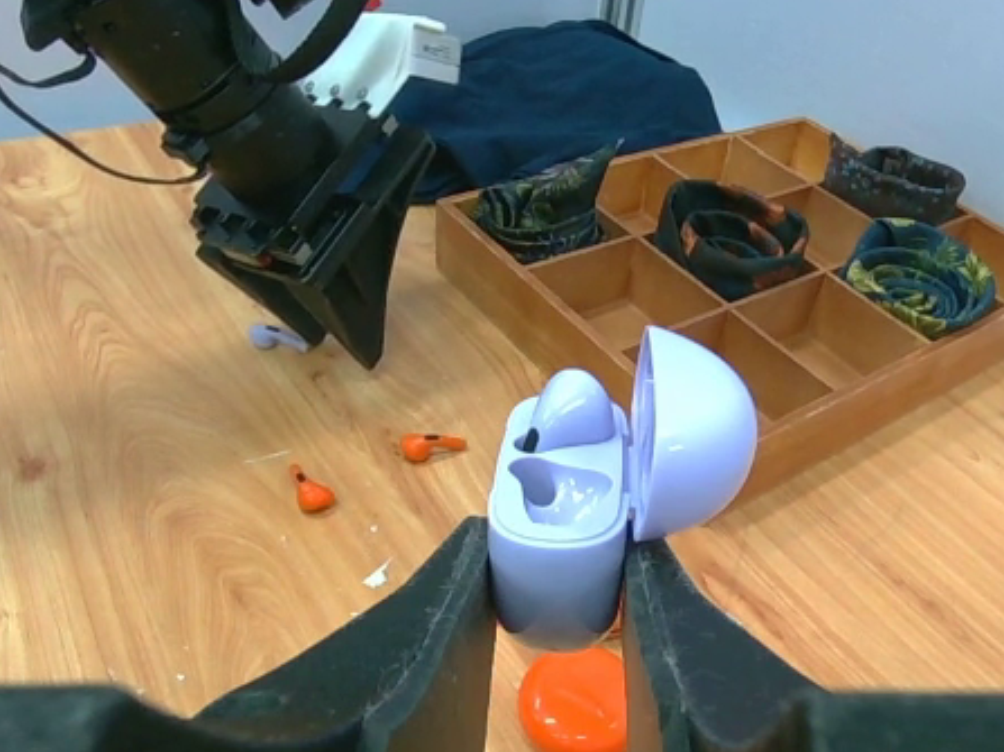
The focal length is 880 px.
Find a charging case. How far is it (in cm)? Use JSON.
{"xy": [567, 506], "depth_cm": 12.9}
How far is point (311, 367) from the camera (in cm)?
48.3
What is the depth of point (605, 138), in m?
0.64
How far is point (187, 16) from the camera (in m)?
0.33
